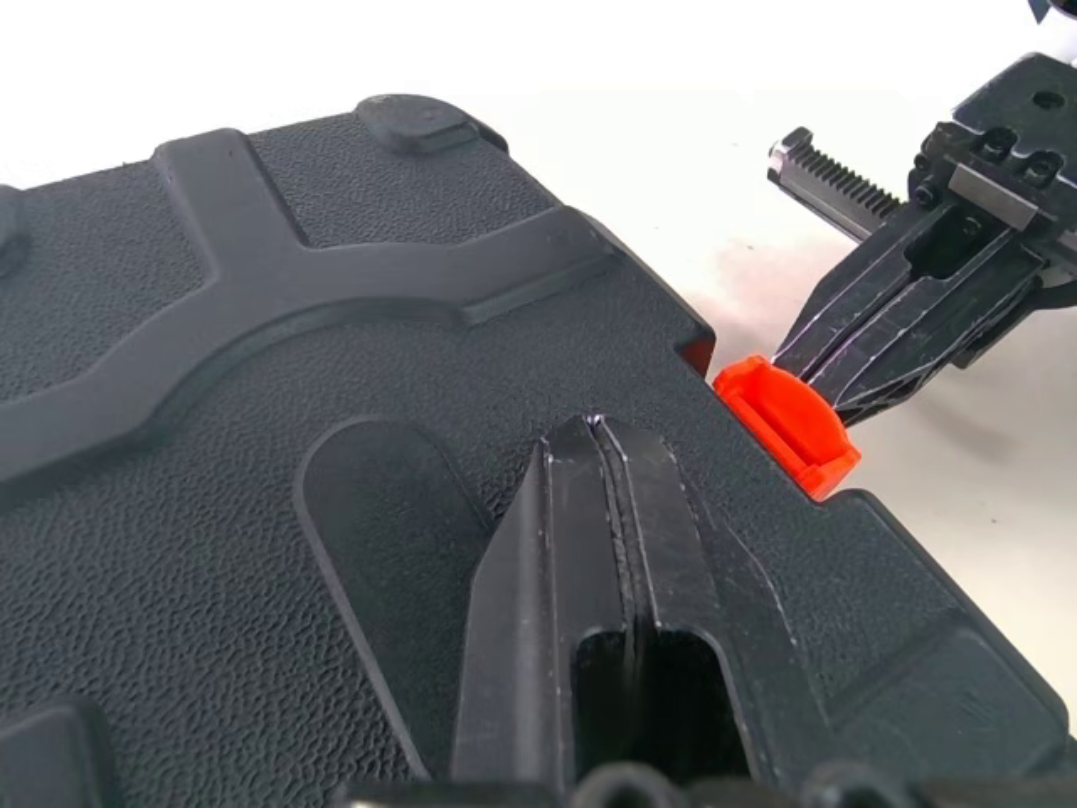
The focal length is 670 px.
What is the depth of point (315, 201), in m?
0.145
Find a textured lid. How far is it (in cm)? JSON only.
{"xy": [251, 505], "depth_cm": 9.8}
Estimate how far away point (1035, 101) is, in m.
0.146
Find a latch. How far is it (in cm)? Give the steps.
Pixel: (785, 423)
Opposite edges: (737, 362), (843, 477)
Size in pixels = √((843 - 737)² + (477 - 362)²) = 156 px
Real size ≈ 2.8 cm
Distance = focal length × real size / size in pixels = 670 × 2.8 / 156 = 12.0 cm
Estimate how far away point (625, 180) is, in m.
0.259
